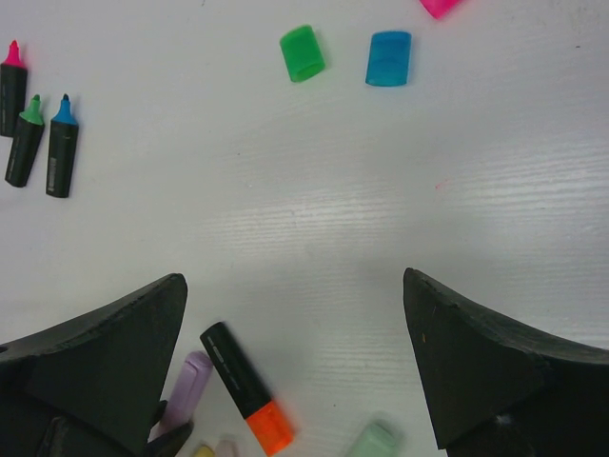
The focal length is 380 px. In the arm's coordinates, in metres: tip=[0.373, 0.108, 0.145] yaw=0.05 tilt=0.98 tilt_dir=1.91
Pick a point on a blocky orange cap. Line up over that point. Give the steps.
Blocky orange cap: at (269, 426)
Where the gripper would land: (367, 266)
Offset right in the image ≈ -0.072 m
Offset up in the image ≈ -0.117 m
Image right, in the arm's axes = (cos(yaw), sin(yaw)) = (cos(0.05), sin(0.05)) = (0.999, 0.050)
Image up, in the arm's axes = (-sin(yaw), cos(yaw)) = (-0.050, 0.999)
Move = offset right · image right + offset up · image up = -0.072 · (0.999, 0.050) + (-0.117) · (-0.050, 0.999) = (-0.066, -0.120) m
Target = tip + move = (0.373, 0.108) + (-0.066, -0.120) = (0.307, -0.012) m
Length of the move = √((-0.066)² + (-0.120)²) = 0.137 m
Lined up already (within 0.02 m)? 0.137 ≥ 0.02, so no
